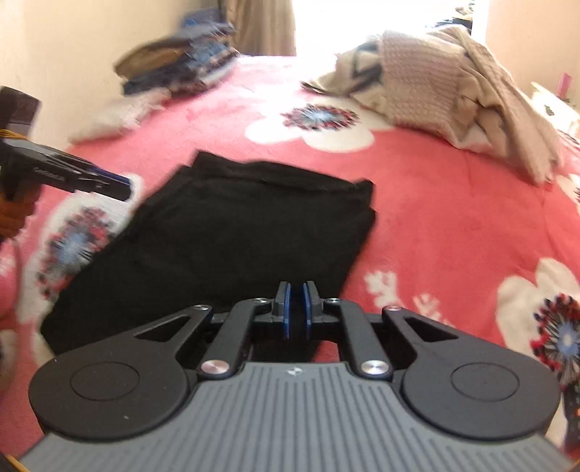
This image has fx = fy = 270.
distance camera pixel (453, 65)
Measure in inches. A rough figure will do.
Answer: ~14 inches
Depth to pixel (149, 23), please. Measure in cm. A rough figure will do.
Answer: ~109 centimeters
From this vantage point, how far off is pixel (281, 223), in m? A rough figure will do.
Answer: ~0.27 meters
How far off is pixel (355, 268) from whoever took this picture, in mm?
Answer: ~237 millimeters
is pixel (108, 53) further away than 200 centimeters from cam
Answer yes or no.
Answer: No
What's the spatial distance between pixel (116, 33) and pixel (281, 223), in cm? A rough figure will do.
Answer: ~157 centimeters
